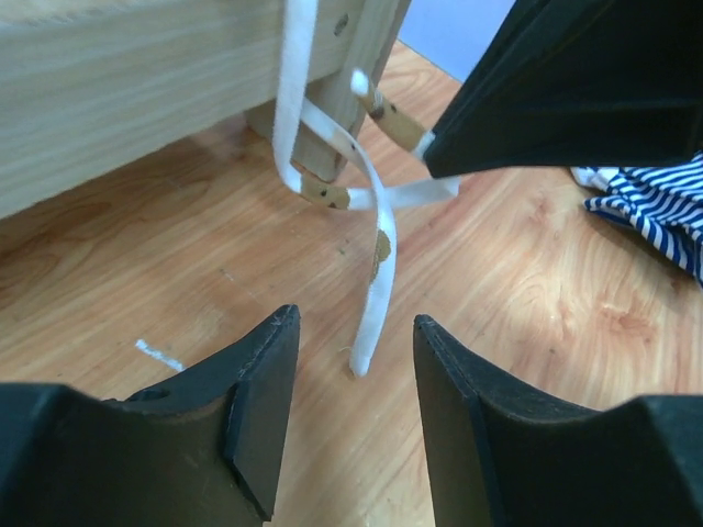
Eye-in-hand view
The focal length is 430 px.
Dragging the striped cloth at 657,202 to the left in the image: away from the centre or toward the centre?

toward the centre

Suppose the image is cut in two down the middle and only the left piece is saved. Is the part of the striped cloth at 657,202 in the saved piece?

no

